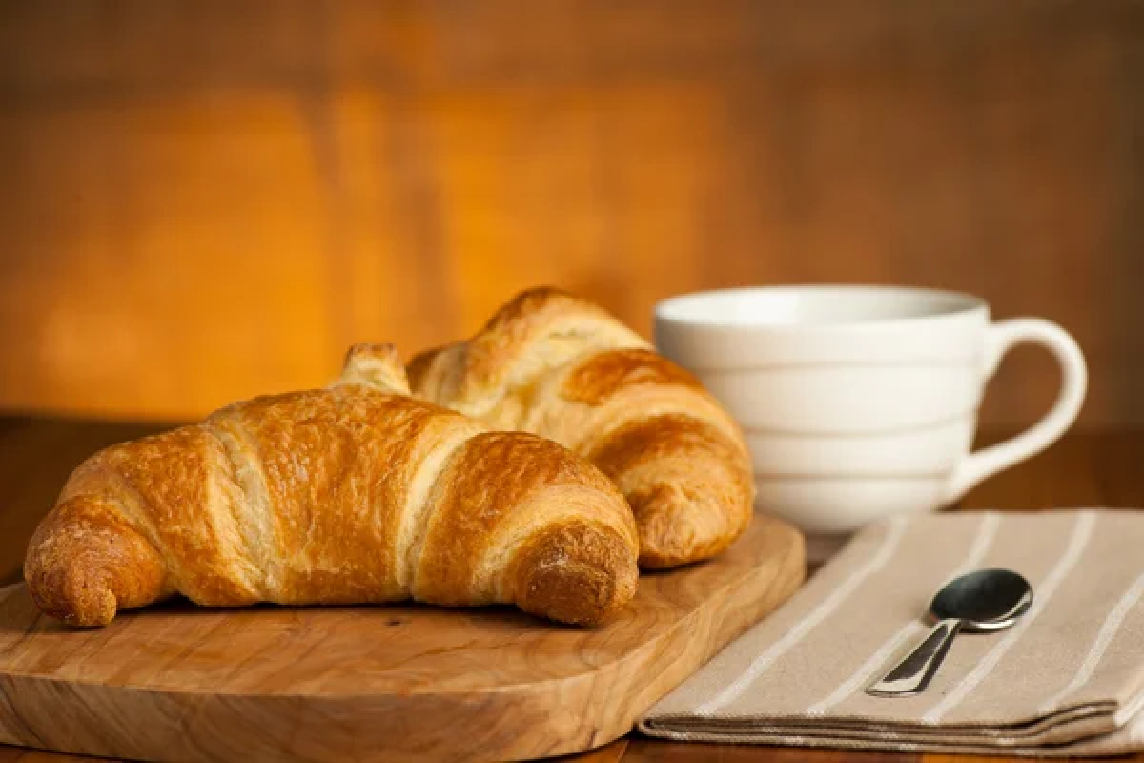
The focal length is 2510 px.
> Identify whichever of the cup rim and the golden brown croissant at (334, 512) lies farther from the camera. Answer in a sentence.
I'd go with the cup rim.
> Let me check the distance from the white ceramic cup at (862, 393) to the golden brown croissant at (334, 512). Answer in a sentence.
It's about 19.1 cm.
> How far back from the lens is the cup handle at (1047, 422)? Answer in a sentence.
I'd estimate 79.0 cm.
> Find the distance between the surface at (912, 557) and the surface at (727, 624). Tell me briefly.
About 9.1 cm apart.
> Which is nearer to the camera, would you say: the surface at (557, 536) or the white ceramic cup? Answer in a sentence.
The surface at (557, 536) is nearer the lens.
